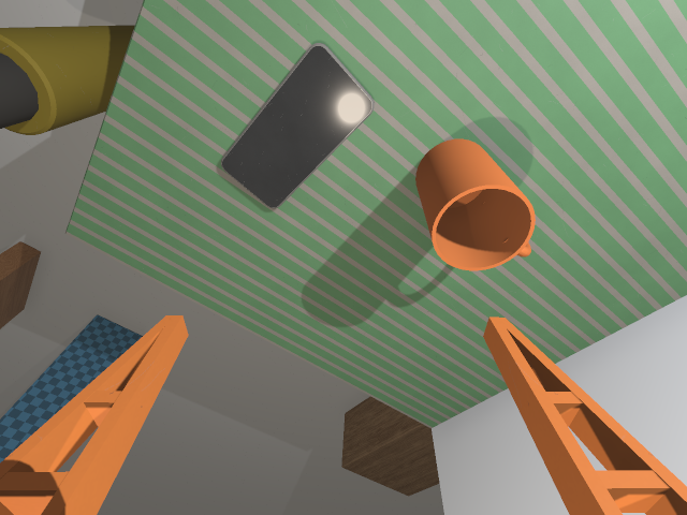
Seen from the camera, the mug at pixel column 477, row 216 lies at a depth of 13.6 inches.
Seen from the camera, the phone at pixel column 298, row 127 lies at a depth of 13.1 inches.
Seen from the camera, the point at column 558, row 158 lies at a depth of 13.5 inches.
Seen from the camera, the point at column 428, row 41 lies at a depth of 11.6 inches.
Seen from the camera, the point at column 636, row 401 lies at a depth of 16.7 inches.
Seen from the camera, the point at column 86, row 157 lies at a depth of 41.4 inches.
